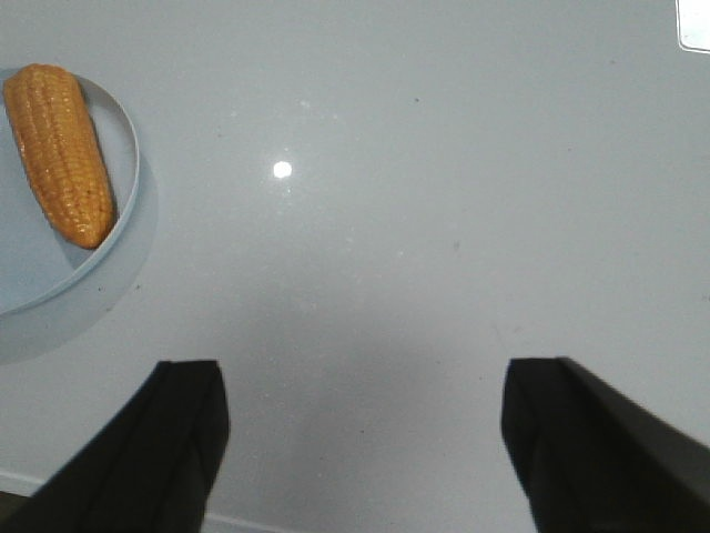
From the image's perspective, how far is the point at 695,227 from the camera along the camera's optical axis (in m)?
0.349

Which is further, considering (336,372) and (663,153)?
(663,153)

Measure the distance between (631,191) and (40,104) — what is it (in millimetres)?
380

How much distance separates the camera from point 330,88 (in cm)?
39.8

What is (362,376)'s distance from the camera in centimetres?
31.9

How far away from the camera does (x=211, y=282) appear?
343 mm

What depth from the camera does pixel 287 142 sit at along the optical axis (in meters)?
0.381

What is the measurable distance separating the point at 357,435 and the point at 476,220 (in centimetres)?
15.3

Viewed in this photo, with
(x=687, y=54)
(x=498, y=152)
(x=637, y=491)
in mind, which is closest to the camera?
(x=637, y=491)

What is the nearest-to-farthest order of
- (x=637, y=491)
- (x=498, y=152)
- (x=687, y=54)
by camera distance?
(x=637, y=491)
(x=498, y=152)
(x=687, y=54)

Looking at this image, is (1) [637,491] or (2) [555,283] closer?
(1) [637,491]

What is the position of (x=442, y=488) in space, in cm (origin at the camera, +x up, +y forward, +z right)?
(-12.6, 29.7, 4.9)

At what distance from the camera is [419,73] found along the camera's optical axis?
40.1 centimetres

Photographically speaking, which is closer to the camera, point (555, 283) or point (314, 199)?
point (555, 283)

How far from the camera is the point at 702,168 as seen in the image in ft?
1.197

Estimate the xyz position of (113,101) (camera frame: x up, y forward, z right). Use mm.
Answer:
(104, 379, -163)

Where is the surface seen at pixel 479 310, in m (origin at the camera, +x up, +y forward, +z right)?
(-0.034, 0.332, 0.078)

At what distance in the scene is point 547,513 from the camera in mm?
86

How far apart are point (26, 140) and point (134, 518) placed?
1.089ft

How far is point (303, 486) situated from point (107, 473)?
0.788 ft

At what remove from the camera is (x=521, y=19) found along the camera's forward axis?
418mm

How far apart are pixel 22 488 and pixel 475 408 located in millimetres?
253

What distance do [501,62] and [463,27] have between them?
0.142ft
